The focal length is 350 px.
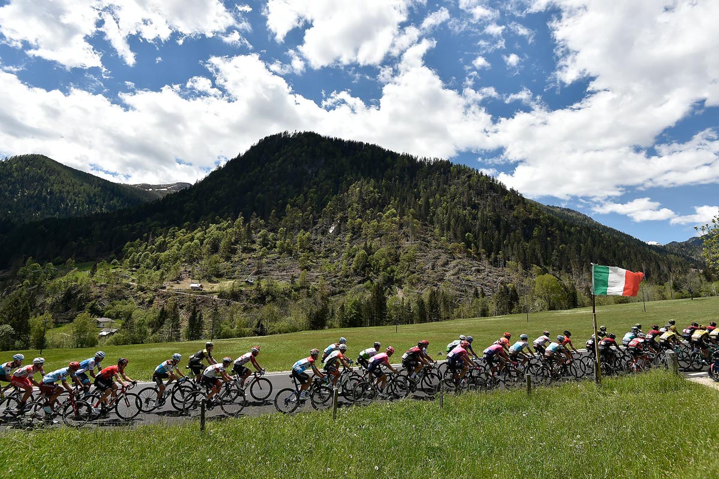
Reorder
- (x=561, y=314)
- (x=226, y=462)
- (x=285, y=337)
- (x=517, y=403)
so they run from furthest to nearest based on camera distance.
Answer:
(x=561, y=314), (x=285, y=337), (x=517, y=403), (x=226, y=462)

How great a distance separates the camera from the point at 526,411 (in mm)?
12391

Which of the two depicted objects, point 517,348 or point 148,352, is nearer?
point 517,348

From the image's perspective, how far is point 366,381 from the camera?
50.1ft

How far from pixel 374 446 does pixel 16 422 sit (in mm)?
13617

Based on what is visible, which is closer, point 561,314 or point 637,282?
point 637,282

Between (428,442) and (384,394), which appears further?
(384,394)

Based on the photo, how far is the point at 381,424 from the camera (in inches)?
452

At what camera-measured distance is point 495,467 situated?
8203 millimetres

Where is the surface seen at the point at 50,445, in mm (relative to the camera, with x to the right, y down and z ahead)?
(-8440, 5605, 9609)

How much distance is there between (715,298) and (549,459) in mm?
99663

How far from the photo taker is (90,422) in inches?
514

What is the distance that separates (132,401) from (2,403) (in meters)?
4.58

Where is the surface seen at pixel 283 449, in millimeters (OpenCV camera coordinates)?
(-2044, 5654, 9500)

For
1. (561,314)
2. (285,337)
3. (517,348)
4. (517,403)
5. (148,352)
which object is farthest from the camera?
(561,314)

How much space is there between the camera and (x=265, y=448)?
9.51 m

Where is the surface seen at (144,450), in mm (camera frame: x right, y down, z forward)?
(-5731, 5612, 9375)

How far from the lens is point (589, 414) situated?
1137cm

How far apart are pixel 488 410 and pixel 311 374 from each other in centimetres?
689

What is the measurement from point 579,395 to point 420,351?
636cm

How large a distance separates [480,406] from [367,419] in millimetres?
4337

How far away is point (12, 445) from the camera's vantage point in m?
9.12

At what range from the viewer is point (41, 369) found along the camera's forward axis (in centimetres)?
1479
